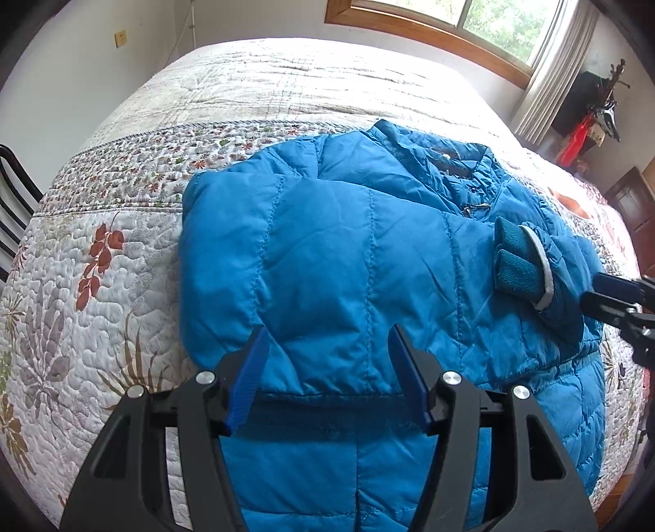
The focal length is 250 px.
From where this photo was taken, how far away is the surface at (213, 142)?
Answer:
10.4in.
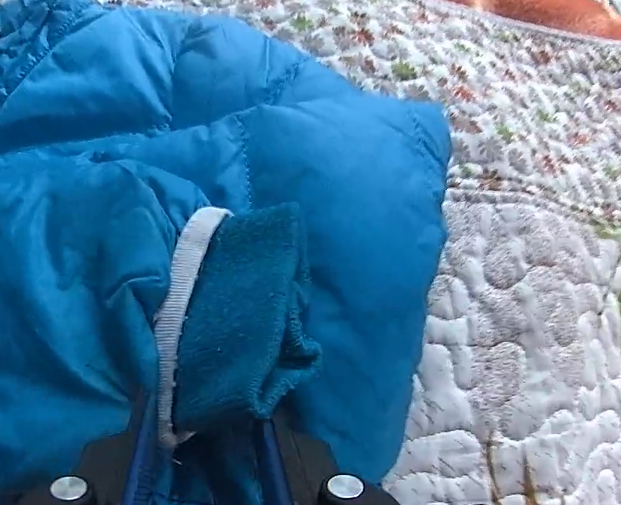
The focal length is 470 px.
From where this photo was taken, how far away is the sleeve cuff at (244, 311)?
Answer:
4.7in.
